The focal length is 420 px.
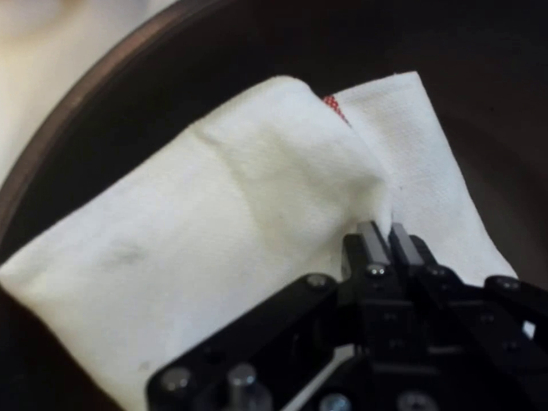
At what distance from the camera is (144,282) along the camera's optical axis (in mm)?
160

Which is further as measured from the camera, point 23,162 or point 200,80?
point 200,80

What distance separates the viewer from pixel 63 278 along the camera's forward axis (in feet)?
0.49

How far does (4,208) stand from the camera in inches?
5.43

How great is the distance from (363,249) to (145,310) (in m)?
0.08

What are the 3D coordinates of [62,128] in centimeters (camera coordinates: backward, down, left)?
(-13.8, -2.4, 6.7)

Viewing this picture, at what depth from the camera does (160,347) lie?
6.32 inches

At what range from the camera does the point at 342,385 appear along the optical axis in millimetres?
86

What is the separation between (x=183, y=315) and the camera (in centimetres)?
16.3

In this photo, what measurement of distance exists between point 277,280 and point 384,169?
2.51 inches

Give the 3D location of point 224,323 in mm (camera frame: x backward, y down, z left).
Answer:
(-166, 47, 19)

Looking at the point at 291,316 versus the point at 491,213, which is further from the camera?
the point at 491,213

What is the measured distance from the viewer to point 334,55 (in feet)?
0.60

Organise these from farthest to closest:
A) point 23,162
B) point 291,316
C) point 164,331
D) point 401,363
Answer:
point 164,331, point 23,162, point 291,316, point 401,363

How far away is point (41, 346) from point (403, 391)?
0.459ft

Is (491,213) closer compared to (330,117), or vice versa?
(330,117)

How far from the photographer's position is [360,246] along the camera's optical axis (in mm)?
152

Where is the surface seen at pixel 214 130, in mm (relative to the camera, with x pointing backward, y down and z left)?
(-165, -29, 23)

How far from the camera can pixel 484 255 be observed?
0.596ft

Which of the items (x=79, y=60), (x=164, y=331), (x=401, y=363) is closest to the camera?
(x=401, y=363)

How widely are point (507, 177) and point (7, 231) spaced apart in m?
0.21

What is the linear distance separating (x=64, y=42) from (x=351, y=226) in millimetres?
149

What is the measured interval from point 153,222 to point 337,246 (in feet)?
0.24
